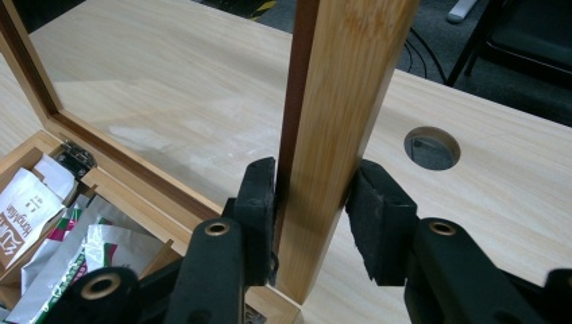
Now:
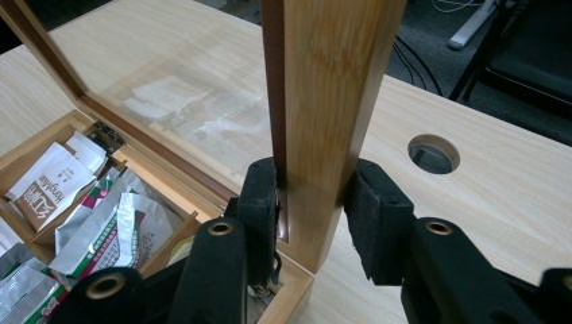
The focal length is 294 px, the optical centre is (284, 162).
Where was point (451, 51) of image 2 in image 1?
[450, 25]
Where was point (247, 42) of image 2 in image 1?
[230, 37]
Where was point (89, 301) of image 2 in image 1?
on the gripper
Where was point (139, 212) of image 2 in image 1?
[110, 245]
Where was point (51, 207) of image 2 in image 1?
[19, 241]
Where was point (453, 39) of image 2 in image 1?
[452, 12]
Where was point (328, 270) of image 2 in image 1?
[323, 284]
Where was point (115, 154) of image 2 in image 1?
[84, 178]
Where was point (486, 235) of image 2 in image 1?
[490, 235]
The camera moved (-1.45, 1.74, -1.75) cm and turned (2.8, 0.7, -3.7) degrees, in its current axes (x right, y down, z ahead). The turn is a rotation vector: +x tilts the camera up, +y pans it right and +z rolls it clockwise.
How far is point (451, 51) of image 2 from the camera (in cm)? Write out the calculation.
Same point in image 1: (450, 25)
Lens distortion: small
Without the rotation = (450, 25) rotated by (-2.8, -0.7, 3.7) degrees = (450, 53)
Parallax in y = 53 - 51 = 2 px, too small to triangulate
Estimated depth ≈ 139.0 cm
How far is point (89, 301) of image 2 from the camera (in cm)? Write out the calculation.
Same point in image 1: it moves with the camera, so can't triangulate
Estimated depth ≈ 5.0 cm
